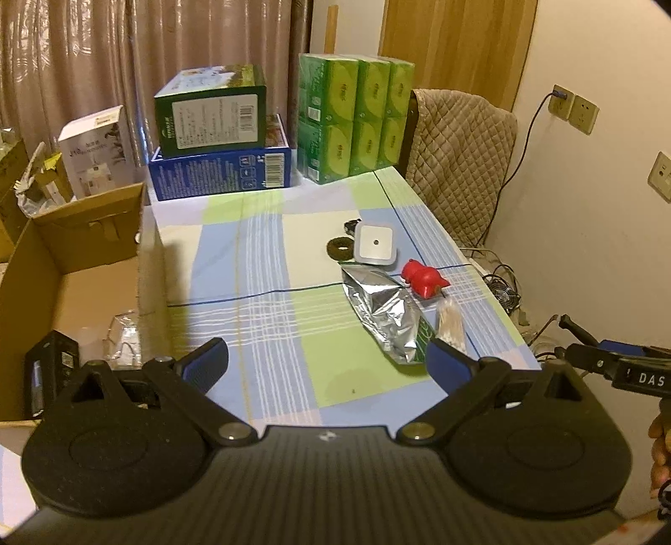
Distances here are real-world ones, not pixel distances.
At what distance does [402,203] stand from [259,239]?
30.4 centimetres

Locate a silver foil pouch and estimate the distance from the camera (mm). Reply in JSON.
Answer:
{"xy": [384, 312], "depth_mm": 385}

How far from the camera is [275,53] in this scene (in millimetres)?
1189

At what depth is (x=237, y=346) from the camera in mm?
365

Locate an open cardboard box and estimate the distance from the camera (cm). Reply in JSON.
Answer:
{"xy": [84, 235], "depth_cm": 37.7}

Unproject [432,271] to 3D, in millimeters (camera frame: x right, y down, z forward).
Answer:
(149, 10, 427)

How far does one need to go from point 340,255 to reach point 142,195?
1.009 ft

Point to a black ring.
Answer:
(340,248)

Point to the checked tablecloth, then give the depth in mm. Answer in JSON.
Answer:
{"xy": [269, 268], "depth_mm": 464}

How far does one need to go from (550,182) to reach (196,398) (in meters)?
1.01

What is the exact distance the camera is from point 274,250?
0.49 meters

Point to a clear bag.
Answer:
(124, 338)

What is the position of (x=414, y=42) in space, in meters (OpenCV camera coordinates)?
(0.219, -0.556, 0.613)

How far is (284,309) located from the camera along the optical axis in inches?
16.29

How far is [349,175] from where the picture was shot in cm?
68.0

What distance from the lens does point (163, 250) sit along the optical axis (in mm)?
455

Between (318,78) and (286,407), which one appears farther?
(318,78)

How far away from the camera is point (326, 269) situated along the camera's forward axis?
1.551ft

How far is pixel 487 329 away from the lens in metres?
0.41

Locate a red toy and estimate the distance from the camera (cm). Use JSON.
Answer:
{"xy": [424, 279], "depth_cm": 42.3}

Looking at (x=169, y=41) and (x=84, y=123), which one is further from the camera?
(x=169, y=41)

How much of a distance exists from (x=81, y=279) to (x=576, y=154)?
3.838 ft

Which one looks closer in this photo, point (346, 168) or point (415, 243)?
point (415, 243)
